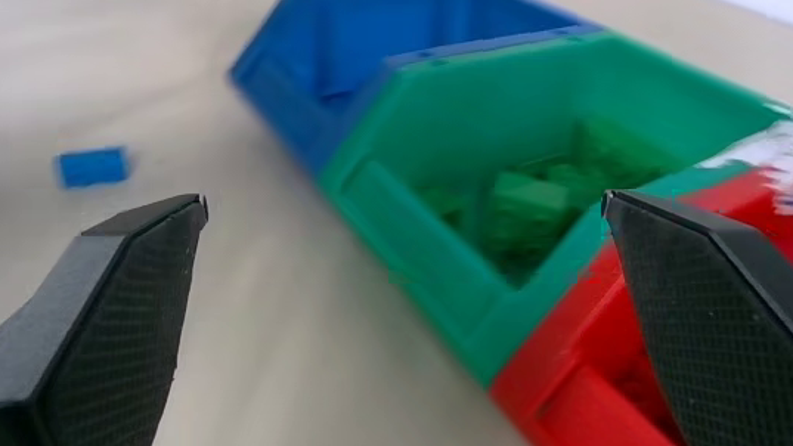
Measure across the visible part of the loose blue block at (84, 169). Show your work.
Physical size: about 3.5 cm
Edge pixels: (57, 173), (130, 163)
Size in pixels = sqrt((130 - 57)^2 + (173 - 163)^2) = 74 px
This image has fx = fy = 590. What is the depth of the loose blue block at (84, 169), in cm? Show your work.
Distance = focal length * physical size / size in pixels = 590 * 3.5 / 74 = 27.9 cm
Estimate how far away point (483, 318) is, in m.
0.19
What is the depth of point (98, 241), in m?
0.07
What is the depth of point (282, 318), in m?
0.23
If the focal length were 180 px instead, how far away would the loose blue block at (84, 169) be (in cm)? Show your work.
Distance = focal length * physical size / size in pixels = 180 * 3.5 / 74 = 8.5 cm
